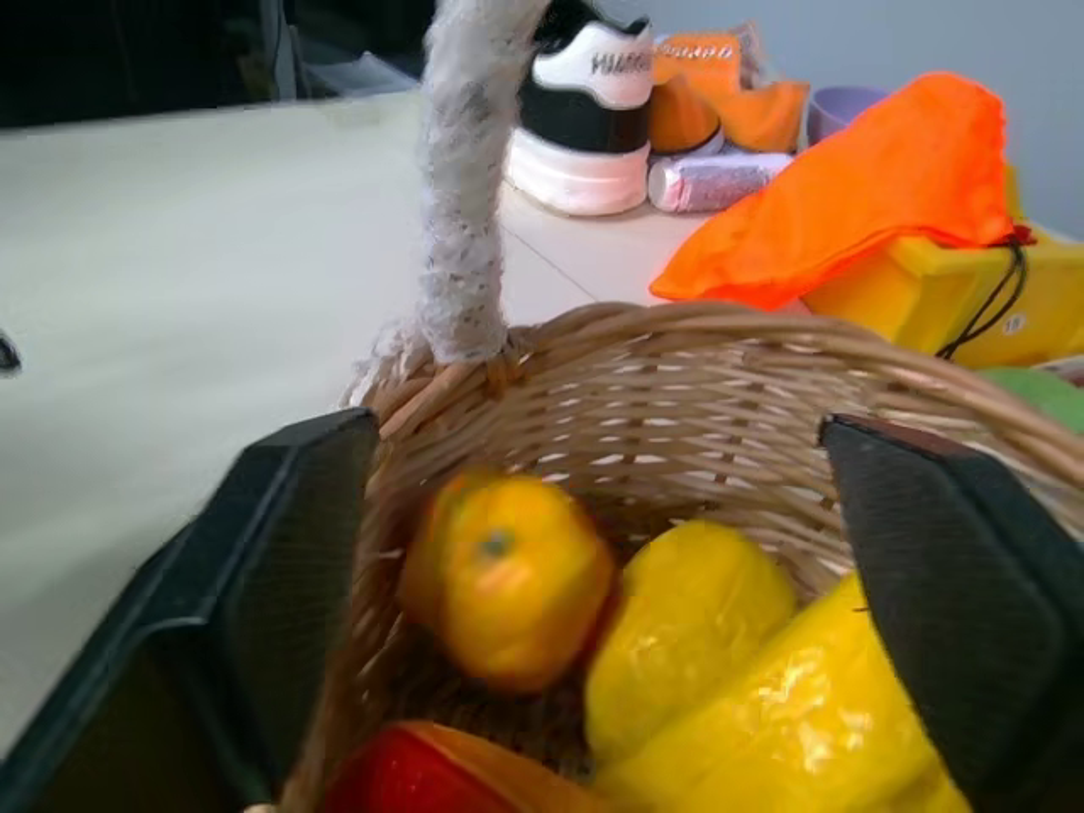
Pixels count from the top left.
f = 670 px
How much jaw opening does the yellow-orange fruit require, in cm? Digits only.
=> 5.1
